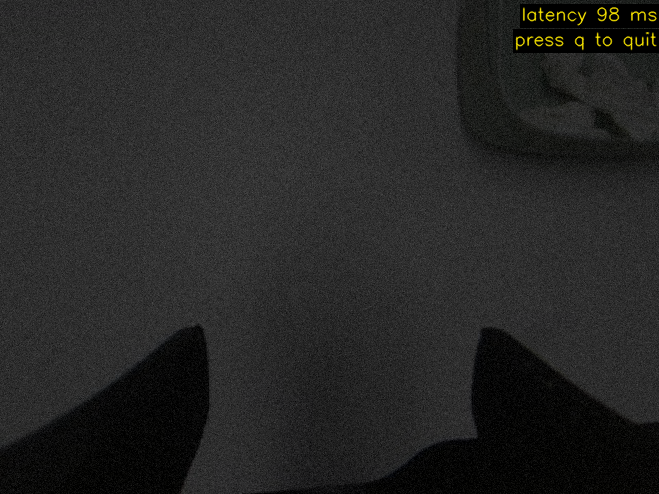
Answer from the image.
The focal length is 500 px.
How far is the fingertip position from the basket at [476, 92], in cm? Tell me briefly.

roughly 28.6 centimetres

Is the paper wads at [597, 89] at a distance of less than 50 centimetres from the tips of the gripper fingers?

Yep.

